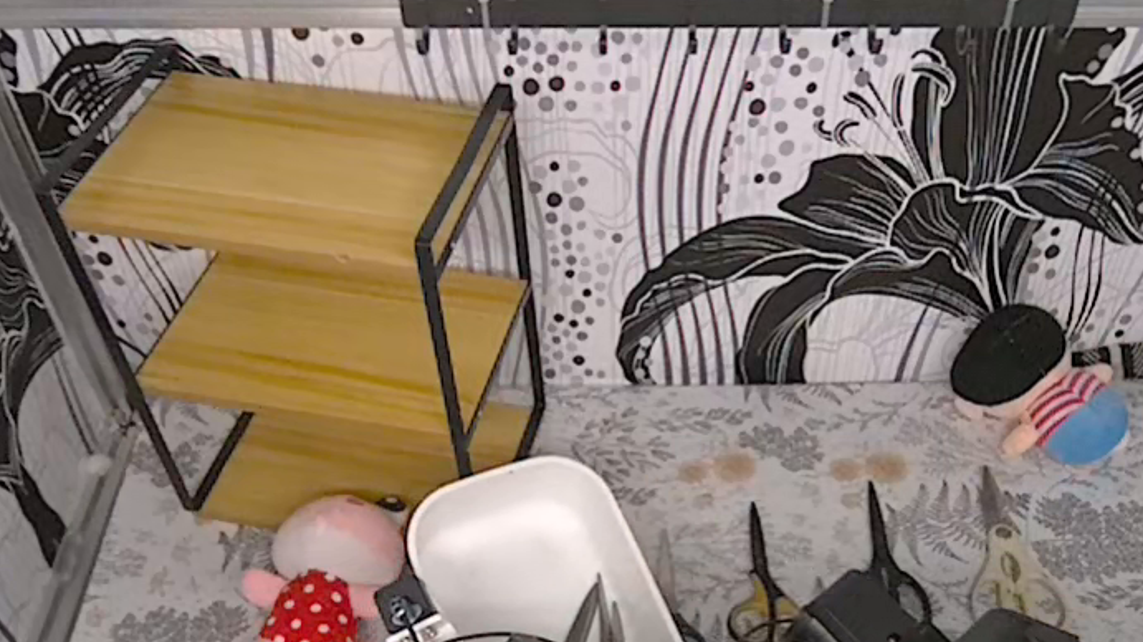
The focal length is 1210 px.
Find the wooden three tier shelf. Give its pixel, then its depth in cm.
(295, 297), 106.8 cm
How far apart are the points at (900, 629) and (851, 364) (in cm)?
63.2
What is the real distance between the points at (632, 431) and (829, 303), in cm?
23.3
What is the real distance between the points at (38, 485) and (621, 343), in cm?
57.4
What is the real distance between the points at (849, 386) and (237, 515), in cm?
61.9
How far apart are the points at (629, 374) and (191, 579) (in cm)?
47.8
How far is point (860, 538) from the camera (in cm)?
111.9
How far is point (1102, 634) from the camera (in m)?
1.051
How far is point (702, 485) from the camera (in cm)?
116.3
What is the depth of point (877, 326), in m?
1.227
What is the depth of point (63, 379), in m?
1.183
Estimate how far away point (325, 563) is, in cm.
101.1
